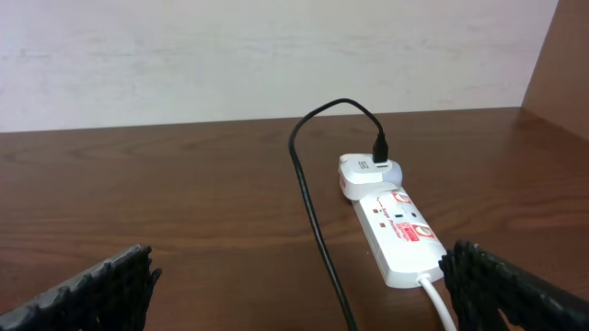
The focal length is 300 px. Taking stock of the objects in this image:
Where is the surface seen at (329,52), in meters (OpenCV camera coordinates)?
(0.069, -0.204, 0.548)

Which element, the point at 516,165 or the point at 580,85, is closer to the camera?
the point at 516,165

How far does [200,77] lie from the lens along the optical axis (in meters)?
0.549

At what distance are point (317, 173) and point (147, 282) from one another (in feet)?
1.168

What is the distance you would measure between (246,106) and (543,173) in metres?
0.496

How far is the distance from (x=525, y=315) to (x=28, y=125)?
0.758 meters

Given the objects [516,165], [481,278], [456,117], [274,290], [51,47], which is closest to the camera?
[481,278]

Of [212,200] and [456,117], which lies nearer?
[212,200]

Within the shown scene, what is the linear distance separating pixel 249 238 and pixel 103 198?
22.4cm

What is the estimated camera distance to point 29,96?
541 mm

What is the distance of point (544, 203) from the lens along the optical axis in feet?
1.216

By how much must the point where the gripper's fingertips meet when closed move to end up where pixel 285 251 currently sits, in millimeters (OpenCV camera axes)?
(-6, 57, 219)

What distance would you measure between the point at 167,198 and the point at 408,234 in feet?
0.987

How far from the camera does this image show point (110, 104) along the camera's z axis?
1.836 feet

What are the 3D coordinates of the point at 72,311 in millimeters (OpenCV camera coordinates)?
(-48, 32, 65)

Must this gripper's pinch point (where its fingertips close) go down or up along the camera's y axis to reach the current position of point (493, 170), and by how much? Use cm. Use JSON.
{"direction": "up", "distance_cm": 2.5}

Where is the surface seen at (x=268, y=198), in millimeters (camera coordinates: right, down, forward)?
(-31, 45, 392)

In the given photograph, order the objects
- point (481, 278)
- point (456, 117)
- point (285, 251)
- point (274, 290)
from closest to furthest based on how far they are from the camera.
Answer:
1. point (481, 278)
2. point (274, 290)
3. point (285, 251)
4. point (456, 117)

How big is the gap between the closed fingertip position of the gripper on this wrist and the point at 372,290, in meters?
0.208

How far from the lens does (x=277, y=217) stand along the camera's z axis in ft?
1.179

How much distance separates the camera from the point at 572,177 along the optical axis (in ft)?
1.363

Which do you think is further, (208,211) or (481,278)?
(208,211)

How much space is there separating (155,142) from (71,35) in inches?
8.75

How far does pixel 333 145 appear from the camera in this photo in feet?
1.675

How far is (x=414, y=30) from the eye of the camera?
1.777 ft

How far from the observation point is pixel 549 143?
501 mm

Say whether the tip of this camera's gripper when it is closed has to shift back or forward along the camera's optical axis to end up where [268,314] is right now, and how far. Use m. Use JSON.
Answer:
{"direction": "forward", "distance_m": 0.158}
